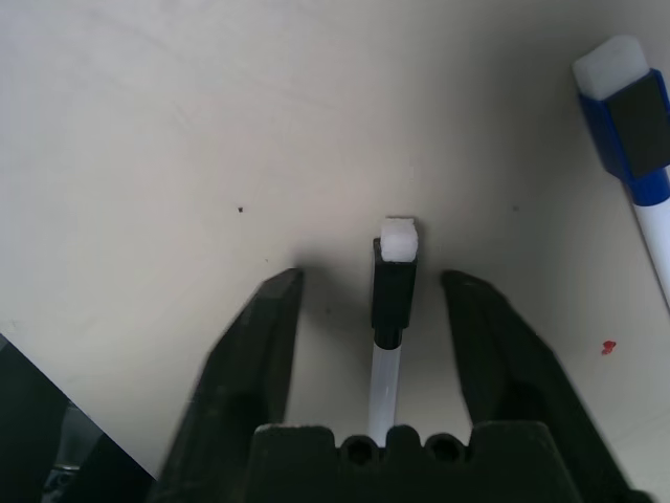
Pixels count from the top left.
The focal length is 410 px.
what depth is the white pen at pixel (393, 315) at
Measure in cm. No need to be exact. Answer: 12 centimetres
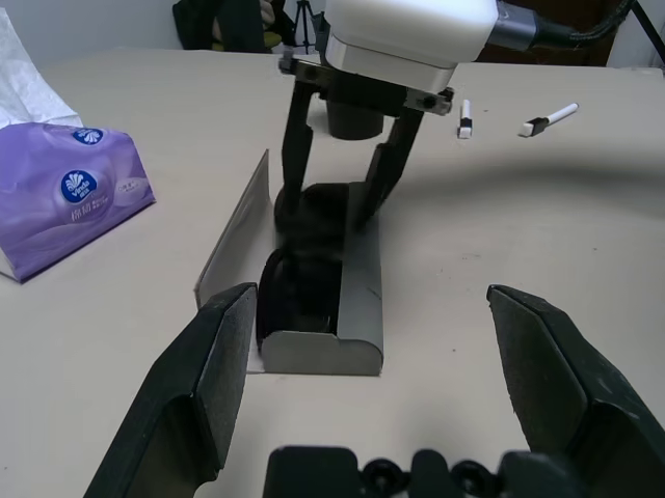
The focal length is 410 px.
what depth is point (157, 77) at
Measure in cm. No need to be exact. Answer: 77 centimetres
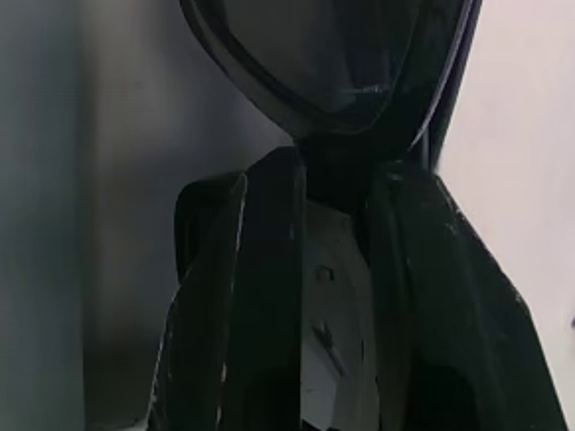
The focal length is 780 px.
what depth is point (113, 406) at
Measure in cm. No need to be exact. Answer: 18 centimetres
